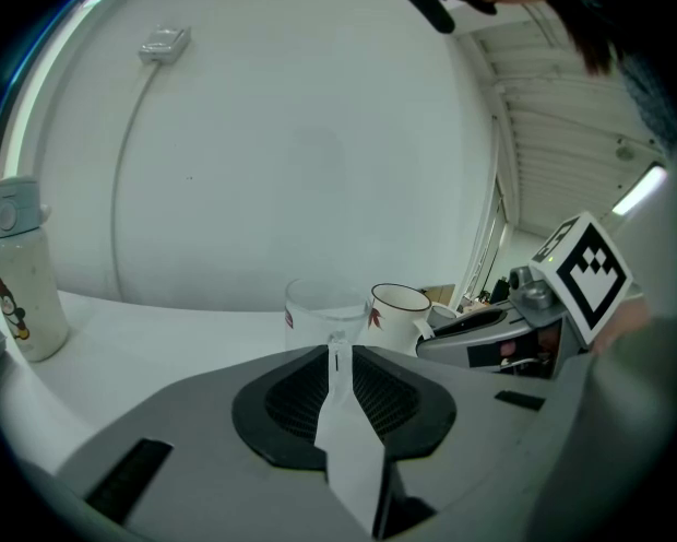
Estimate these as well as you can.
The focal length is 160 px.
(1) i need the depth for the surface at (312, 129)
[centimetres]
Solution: approximately 30.0 centimetres
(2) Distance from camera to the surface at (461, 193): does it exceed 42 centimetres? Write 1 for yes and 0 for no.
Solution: 1
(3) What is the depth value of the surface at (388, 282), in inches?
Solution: approximately 24.3 inches
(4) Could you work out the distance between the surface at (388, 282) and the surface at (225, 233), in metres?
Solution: approximately 0.547 metres
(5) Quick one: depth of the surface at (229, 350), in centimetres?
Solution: approximately 17.0 centimetres
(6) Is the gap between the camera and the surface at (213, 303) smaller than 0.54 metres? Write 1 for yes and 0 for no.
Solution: 1
